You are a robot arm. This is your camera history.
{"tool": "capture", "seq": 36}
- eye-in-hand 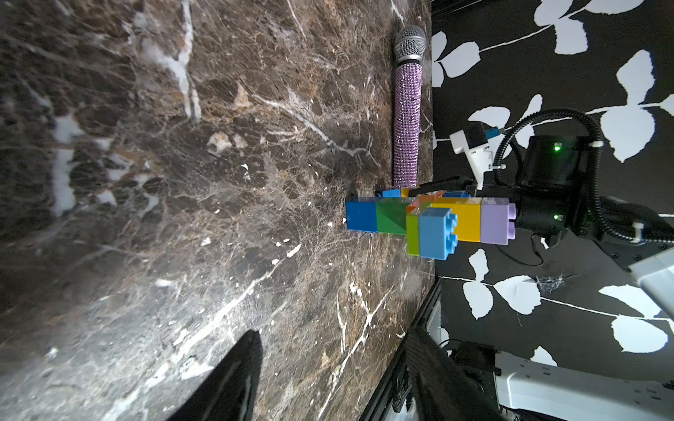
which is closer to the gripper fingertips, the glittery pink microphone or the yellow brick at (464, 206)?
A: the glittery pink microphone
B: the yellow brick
B
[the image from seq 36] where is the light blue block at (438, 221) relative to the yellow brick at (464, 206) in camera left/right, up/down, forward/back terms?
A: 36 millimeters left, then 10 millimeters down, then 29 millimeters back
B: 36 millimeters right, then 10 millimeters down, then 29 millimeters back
A
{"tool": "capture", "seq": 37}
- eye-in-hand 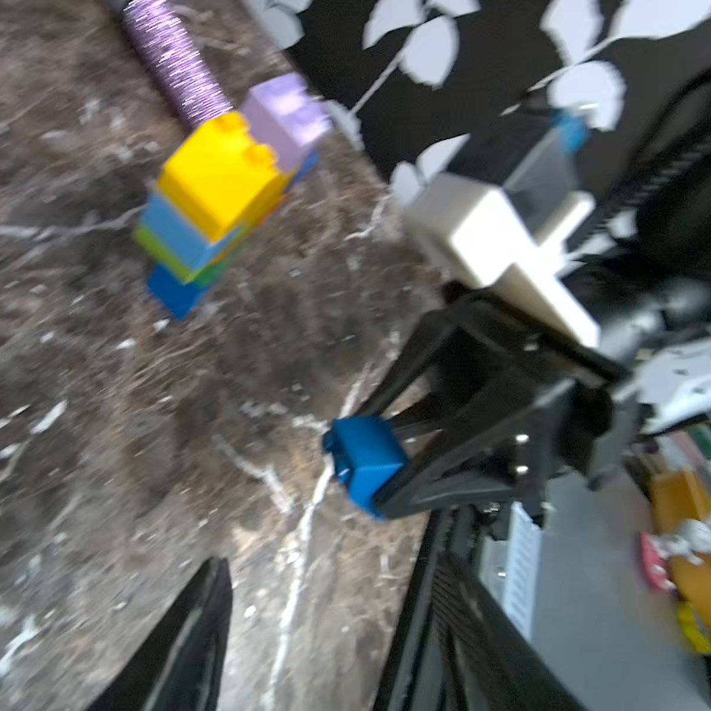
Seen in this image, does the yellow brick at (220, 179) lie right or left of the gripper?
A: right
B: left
B
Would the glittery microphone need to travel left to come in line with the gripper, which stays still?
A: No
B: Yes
A
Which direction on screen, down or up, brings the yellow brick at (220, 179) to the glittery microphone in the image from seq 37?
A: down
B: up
B
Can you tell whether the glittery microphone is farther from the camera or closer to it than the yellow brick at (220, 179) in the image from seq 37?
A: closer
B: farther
B
